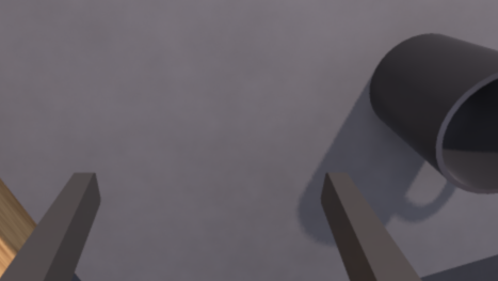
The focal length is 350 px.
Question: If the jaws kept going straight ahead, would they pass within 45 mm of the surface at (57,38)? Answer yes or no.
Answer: No.

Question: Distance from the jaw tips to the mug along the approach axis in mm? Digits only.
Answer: 108

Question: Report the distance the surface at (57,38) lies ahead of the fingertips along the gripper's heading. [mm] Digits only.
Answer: 148

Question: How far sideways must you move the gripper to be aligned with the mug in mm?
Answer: right: 178

